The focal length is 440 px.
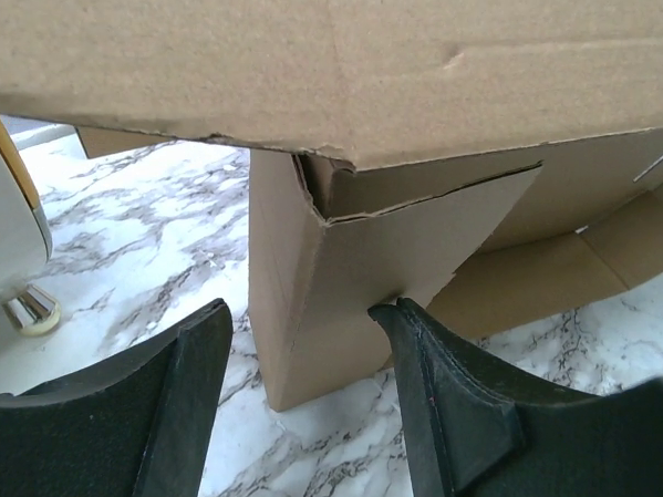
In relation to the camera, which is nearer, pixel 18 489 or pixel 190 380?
pixel 18 489

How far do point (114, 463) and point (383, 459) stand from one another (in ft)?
0.571

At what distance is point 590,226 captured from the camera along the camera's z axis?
323 mm

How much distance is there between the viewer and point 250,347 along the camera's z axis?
25.7 cm

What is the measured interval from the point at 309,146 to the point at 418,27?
33 mm

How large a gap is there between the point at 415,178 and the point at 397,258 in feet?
0.126

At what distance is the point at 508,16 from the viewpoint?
0.089m

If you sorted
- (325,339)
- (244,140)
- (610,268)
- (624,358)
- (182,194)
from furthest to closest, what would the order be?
(182,194) → (610,268) → (624,358) → (325,339) → (244,140)

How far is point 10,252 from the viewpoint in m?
0.195

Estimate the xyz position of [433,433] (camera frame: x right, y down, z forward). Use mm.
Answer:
(21, 39, 90)

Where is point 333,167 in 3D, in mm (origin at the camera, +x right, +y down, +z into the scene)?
(0, -14, 77)

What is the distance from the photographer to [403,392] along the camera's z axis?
0.124 metres

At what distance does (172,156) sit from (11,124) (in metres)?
0.165

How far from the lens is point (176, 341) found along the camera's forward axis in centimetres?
10.1

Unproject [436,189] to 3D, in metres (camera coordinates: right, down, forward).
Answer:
(0.024, -0.013, 0.098)

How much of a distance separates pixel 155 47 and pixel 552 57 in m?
0.078

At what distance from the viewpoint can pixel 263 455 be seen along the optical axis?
0.213m

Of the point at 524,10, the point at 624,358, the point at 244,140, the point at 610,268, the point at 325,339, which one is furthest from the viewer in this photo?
the point at 610,268

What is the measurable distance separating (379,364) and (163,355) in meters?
0.158

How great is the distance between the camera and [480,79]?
0.273 ft

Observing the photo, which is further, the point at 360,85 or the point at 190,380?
the point at 190,380

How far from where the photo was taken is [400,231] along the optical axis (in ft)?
0.359
